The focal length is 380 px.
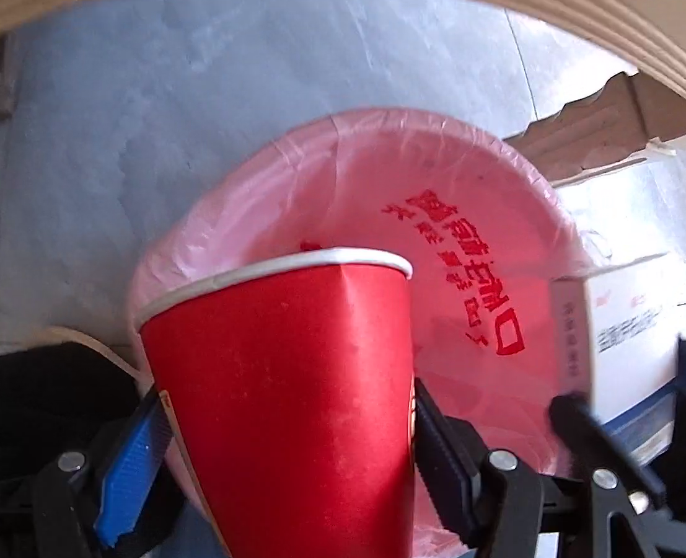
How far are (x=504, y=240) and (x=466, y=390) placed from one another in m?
0.129

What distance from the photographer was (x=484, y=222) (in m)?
0.250

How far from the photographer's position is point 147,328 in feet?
0.290

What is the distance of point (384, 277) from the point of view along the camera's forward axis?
8.9cm

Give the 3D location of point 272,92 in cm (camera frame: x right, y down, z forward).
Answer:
(-8.1, -23.4, 43.1)

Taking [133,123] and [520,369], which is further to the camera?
[133,123]

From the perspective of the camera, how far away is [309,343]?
0.253 ft

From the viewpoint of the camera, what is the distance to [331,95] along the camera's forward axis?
0.448m

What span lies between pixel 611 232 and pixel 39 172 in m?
0.897

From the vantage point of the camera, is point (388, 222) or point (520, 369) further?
point (388, 222)

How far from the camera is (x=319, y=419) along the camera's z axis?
7.6cm

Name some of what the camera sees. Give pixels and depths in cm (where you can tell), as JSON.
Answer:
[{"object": "box", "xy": [625, 338]}, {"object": "red paper cup", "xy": [290, 412], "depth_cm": 7.6}, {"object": "pink bag", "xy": [469, 263], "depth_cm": 29.5}]

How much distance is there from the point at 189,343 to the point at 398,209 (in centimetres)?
22.8

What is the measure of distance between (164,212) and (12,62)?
0.354 metres

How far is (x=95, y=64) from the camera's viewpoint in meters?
0.377

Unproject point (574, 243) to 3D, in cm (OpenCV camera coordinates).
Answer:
(13.7, -2.1, 19.4)

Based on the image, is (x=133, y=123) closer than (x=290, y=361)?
No

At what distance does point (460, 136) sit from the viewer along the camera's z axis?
18.0 centimetres
